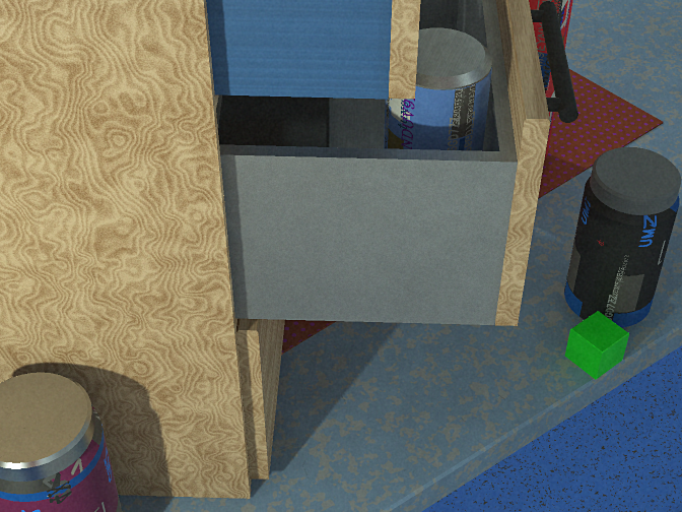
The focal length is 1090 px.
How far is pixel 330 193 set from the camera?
53.7 centimetres

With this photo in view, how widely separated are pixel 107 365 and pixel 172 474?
105 mm

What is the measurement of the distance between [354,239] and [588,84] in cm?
55.5

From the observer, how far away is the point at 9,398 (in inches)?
23.09

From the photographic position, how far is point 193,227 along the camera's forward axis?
21.26 inches

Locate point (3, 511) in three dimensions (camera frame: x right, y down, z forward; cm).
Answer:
(-17.9, 13.5, 58.2)

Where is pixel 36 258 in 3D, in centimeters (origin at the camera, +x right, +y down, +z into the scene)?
(-15.5, 0.1, 55.8)

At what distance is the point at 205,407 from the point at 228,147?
0.179 m

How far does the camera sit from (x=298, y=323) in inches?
31.80

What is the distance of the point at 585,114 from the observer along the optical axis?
100.3cm

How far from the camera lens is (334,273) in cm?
57.4

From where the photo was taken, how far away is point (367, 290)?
0.581 metres

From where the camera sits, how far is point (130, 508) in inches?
27.25

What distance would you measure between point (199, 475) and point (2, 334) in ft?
0.518

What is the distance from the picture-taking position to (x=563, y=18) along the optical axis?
83.9 centimetres

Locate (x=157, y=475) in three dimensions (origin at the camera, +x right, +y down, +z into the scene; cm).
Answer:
(-11.4, 13.7, 68.2)
